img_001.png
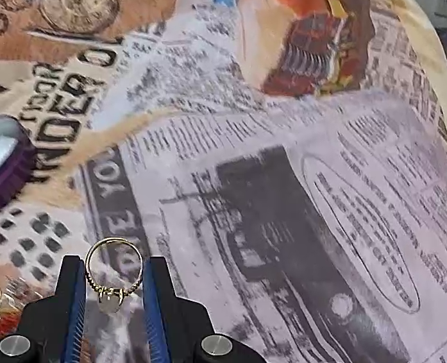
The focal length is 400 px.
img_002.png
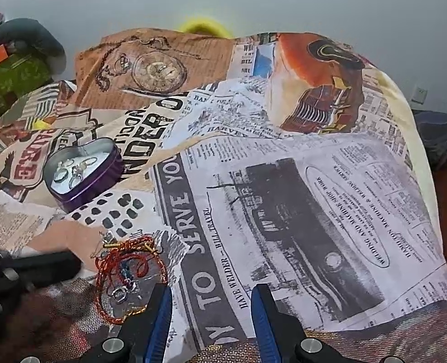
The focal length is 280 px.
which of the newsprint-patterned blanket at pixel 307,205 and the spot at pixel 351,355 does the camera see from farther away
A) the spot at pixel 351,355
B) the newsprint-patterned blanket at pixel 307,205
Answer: B
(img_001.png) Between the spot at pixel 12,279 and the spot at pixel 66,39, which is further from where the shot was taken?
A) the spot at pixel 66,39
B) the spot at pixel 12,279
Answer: A
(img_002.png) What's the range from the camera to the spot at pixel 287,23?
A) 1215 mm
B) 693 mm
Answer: A
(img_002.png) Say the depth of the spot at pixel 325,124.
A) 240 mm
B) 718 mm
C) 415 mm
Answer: C
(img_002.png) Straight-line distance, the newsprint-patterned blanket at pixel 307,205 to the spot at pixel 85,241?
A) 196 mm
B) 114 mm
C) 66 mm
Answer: A
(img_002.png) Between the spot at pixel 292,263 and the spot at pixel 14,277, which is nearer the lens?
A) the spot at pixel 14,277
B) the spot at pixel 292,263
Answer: A
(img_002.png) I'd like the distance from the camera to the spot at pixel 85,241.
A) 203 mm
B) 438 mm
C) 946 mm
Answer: A
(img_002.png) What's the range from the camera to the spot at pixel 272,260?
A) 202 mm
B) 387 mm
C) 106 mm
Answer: A
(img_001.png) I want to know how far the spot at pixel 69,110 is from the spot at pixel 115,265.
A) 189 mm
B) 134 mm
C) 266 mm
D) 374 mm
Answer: A
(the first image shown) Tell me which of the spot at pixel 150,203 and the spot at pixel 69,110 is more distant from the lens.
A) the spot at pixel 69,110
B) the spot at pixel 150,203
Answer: A
